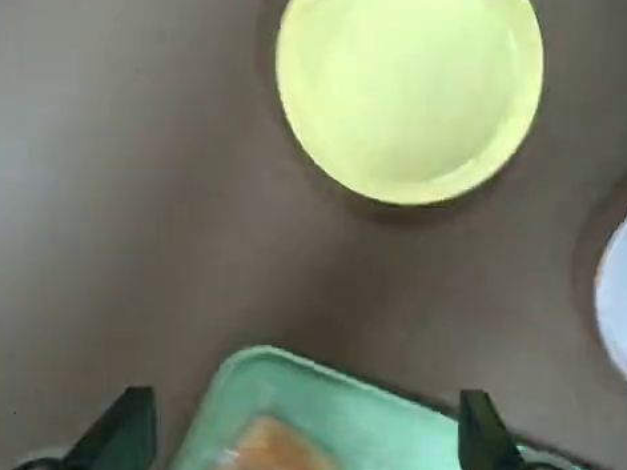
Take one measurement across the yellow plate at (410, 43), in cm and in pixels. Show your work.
Physical size: about 18.6 cm
Edges: (289, 123), (528, 3)
Size in the image = sqrt((528 - 289)^2 + (123 - 3)^2) = 267 px
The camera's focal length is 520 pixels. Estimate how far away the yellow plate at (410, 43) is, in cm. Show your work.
Distance from the camera = focal length * physical size / size in the image = 520 * 18.6 / 267 = 36.2 cm
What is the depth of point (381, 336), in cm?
39.5
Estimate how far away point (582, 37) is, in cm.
38.1
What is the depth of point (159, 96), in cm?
35.4
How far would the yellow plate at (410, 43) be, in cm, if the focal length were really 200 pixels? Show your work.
Distance from the camera = focal length * physical size / size in the image = 200 * 18.6 / 267 = 13.9 cm
